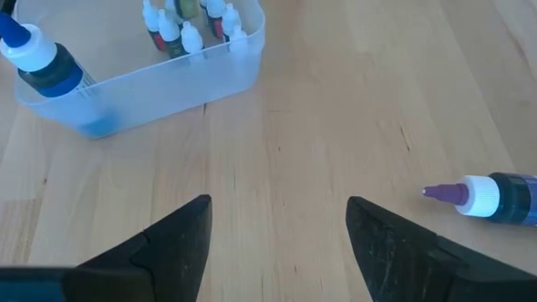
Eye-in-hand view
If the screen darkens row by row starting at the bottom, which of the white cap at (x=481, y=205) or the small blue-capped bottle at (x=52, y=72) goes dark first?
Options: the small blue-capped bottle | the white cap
the white cap
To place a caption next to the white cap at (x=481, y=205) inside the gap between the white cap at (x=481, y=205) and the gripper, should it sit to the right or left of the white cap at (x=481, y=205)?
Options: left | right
left
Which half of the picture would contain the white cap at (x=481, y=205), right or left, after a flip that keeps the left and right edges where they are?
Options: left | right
right
